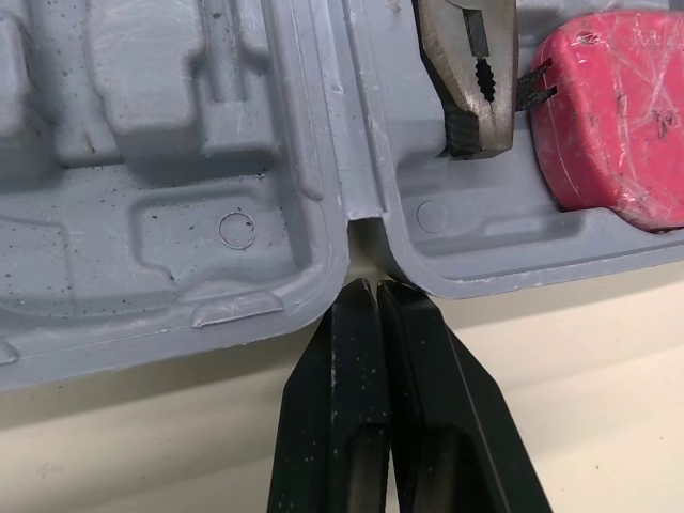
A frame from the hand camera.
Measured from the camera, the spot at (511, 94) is 95 mm away.
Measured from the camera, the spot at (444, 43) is 91 mm away.
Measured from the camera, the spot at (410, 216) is 97 mm away.
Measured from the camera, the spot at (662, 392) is 121 mm away.
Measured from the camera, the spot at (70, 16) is 78 mm away.
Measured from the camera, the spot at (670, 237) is 101 mm away.
